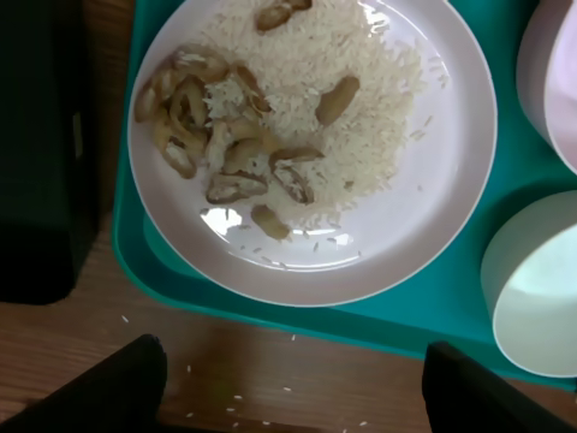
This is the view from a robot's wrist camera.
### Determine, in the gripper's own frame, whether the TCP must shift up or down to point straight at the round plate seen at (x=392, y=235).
Down

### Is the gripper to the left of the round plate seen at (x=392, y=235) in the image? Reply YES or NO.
YES

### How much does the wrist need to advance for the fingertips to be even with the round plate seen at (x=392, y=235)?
Approx. 140 mm

